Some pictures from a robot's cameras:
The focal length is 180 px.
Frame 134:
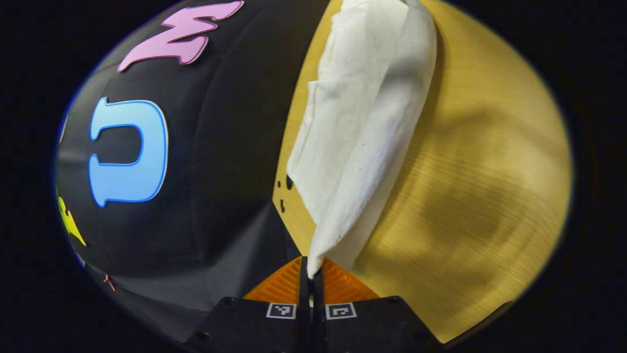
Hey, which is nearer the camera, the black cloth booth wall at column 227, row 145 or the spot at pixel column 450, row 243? the spot at pixel column 450, row 243
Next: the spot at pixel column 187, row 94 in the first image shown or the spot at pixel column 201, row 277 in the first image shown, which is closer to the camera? the spot at pixel column 187, row 94 in the first image shown
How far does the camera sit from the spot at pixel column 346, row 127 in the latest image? 0.267 meters
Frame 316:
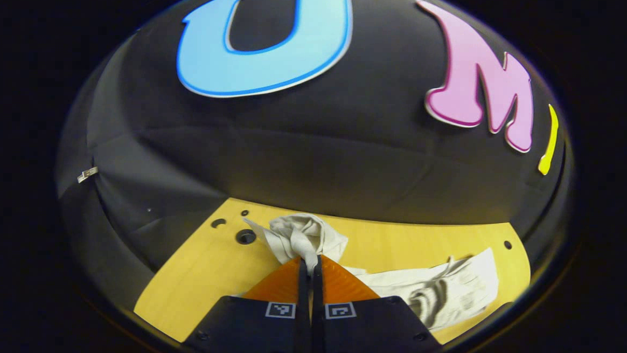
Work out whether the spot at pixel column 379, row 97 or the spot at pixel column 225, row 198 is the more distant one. the spot at pixel column 225, row 198
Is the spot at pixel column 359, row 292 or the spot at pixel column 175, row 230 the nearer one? the spot at pixel column 359, row 292
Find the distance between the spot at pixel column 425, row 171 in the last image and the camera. 0.269 meters
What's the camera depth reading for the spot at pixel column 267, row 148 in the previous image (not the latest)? 0.546 meters
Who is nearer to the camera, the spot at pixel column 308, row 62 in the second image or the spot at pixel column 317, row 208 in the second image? the spot at pixel column 308, row 62 in the second image
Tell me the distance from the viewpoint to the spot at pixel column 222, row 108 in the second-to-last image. 0.383 meters
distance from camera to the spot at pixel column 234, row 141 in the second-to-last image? 0.453 meters
